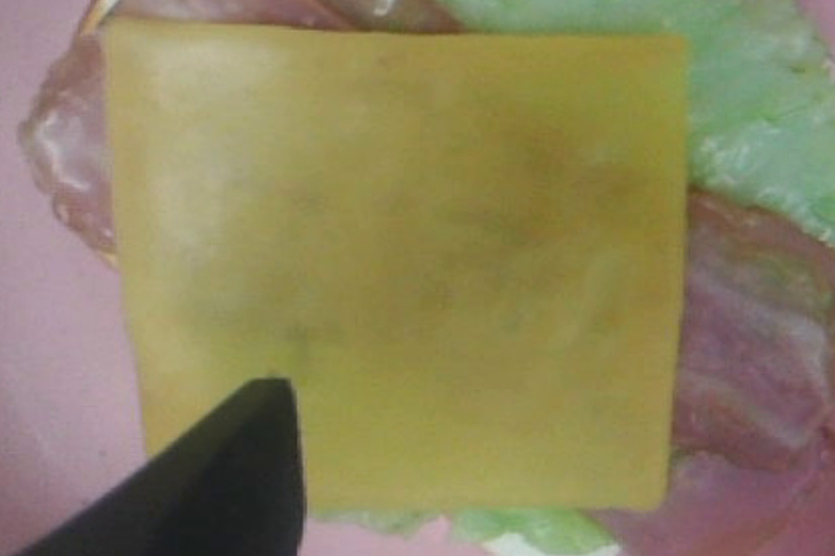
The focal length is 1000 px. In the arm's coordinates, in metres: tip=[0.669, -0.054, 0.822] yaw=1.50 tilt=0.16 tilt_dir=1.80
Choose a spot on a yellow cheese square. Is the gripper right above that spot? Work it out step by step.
Yellow cheese square: pixel (424, 227)
Going straight down, the gripper lands at: (522, 302)
Error right in the picture ≈ -0.015 m
Error up in the picture ≈ 0.013 m
Picture right, in the arm's axes = (cos(yaw), sin(yaw)) = (cos(1.50), sin(1.50)) = (0.071, 0.997)
Picture up, in the arm's axes = (-sin(yaw), cos(yaw)) = (-0.997, 0.071)
Move = error right × picture right + error up × picture up = -0.015 × (0.071, 0.997) + 0.013 × (-0.997, 0.071) = (-0.014, -0.014) m
Target = tip + move = (0.669, -0.054) + (-0.014, -0.014) = (0.655, -0.068) m
Length of the move = √((-0.014)² + (-0.014)²) = 0.01980 m
Lined up (within 0.02 m)? 0.01980 < 0.02, so yes
